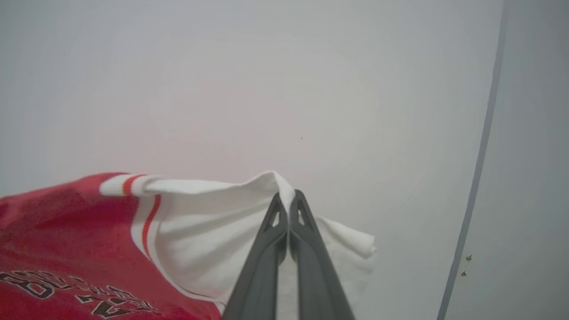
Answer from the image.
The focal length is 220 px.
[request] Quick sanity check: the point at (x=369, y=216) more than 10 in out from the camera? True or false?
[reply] true
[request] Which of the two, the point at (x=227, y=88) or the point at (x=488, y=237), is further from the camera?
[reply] point at (x=488, y=237)
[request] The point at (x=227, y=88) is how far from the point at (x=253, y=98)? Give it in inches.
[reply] 1.3
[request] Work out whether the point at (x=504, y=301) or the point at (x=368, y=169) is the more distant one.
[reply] point at (x=504, y=301)
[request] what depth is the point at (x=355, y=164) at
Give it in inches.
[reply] 11.9
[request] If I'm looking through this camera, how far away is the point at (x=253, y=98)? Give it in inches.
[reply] 10.7
